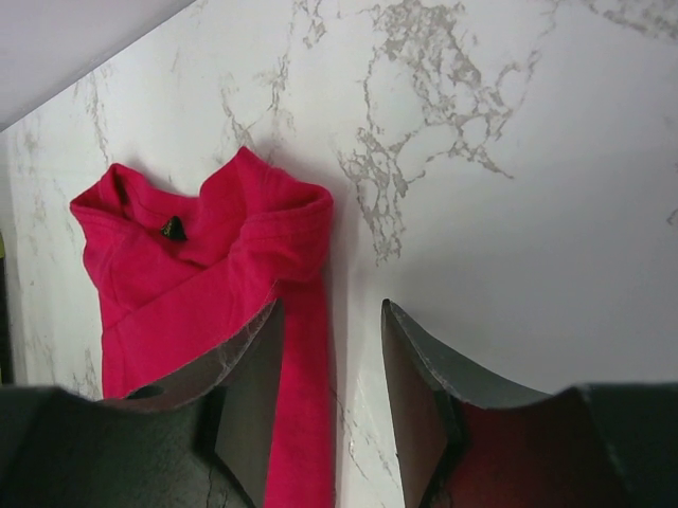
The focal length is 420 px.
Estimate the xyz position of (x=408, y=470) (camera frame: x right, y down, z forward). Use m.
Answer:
(0.017, 0.052, 0.100)

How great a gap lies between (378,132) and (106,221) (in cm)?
18.9

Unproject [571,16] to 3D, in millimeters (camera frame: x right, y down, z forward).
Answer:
(65, -66, 113)

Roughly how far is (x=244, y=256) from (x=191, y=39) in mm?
137

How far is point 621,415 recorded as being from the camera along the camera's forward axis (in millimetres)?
32

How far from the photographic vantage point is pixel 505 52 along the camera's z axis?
12.4 centimetres

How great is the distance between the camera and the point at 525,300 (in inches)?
4.94

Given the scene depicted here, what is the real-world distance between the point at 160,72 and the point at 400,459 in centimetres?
24.7

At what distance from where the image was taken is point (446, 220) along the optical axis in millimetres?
140

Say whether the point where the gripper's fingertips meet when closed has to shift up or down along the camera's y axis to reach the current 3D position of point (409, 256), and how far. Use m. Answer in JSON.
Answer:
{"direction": "up", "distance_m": 0.020}

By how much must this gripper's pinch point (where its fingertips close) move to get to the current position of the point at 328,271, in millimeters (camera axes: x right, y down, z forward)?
(-1, -14, 25)

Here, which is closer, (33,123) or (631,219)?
(631,219)

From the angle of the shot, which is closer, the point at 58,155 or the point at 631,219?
the point at 631,219

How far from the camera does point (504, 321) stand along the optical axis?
0.130 meters

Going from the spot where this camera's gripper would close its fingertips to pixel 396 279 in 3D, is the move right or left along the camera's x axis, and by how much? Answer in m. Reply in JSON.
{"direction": "right", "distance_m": 0.024}

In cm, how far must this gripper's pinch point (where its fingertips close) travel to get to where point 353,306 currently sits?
2.0

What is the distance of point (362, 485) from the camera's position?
171 millimetres

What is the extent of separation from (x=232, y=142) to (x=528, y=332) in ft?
0.527

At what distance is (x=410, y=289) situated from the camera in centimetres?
15.0

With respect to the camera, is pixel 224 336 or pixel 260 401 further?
pixel 224 336

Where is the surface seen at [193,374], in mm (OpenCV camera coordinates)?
(-30, 25, 85)

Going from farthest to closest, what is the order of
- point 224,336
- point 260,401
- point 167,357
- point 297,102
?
1. point 167,357
2. point 224,336
3. point 297,102
4. point 260,401

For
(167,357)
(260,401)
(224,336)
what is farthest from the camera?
(167,357)

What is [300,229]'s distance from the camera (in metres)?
0.158

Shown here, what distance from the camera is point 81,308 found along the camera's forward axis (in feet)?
1.165

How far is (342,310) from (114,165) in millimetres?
185
